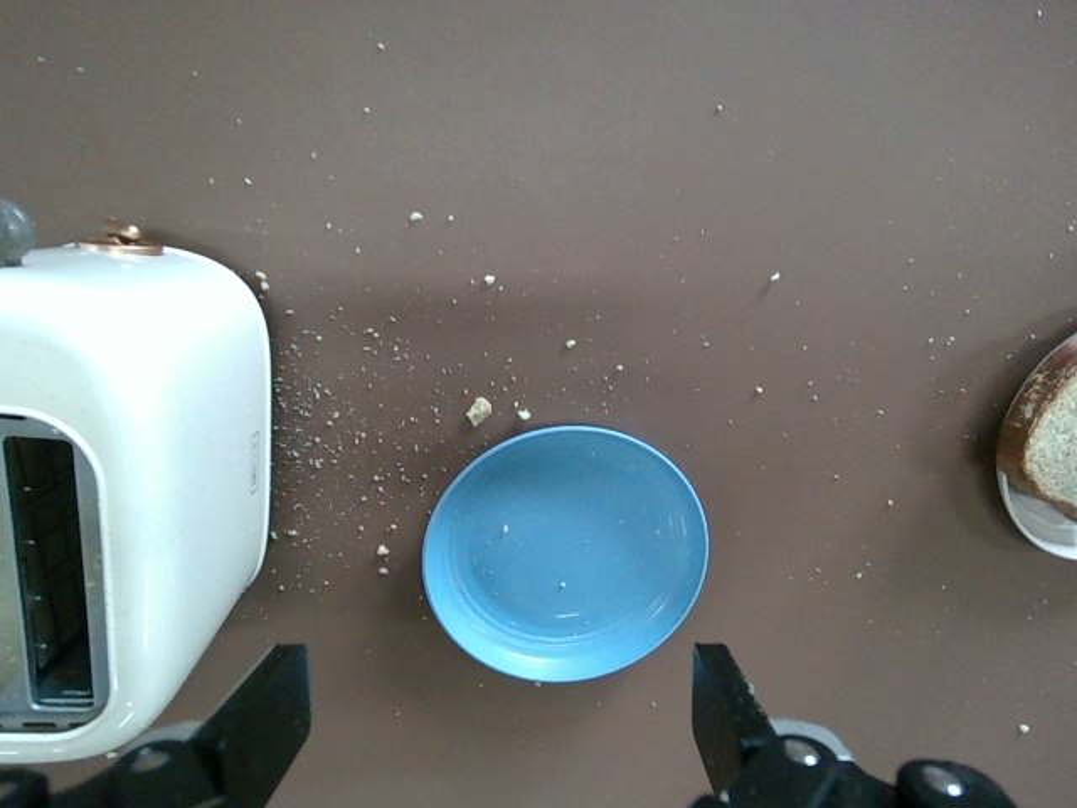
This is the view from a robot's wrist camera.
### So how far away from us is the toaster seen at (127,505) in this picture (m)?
0.263

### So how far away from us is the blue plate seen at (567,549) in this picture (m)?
0.465

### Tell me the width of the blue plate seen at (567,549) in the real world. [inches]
7.8

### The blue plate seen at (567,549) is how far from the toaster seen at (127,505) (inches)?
11.1

